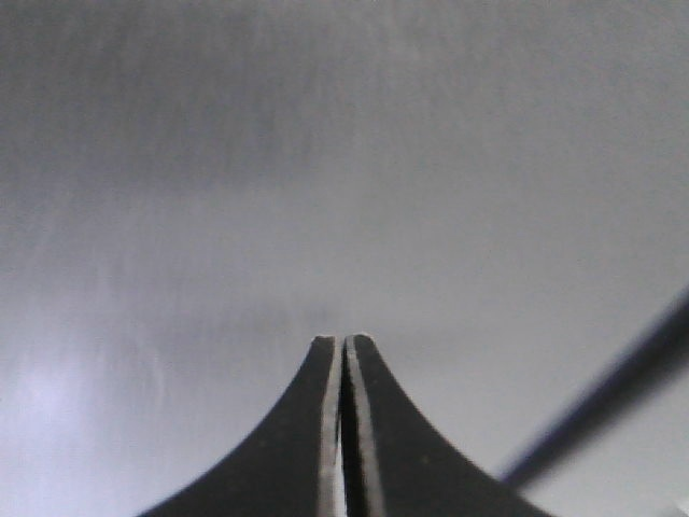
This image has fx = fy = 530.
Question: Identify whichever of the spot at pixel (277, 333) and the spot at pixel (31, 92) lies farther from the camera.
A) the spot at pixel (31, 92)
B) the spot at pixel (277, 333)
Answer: B) the spot at pixel (277, 333)

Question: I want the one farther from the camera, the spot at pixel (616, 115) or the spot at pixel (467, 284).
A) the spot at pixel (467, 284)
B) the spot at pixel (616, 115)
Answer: A) the spot at pixel (467, 284)

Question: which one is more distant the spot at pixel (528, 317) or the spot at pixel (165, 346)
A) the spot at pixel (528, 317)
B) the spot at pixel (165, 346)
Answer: A) the spot at pixel (528, 317)

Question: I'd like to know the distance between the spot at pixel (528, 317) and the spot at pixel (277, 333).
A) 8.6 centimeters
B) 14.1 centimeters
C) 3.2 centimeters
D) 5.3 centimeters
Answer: A) 8.6 centimeters

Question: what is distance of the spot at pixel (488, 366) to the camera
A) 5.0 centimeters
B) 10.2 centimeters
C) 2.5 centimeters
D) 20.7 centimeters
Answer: D) 20.7 centimeters

